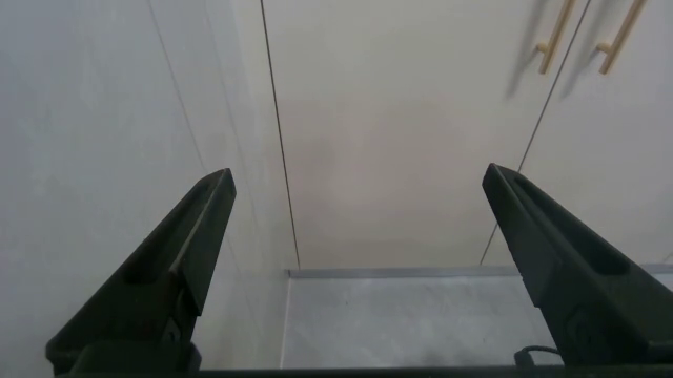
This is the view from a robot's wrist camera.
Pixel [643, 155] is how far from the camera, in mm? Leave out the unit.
531
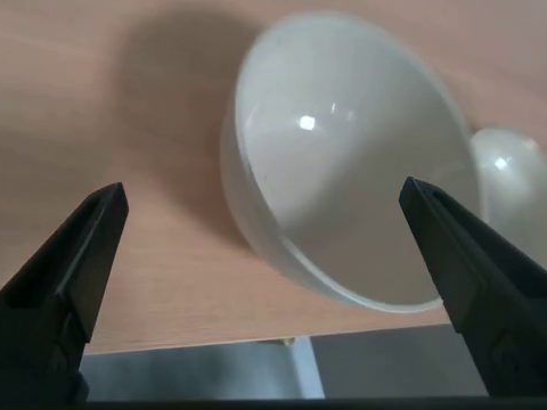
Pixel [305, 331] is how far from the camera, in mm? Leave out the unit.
202
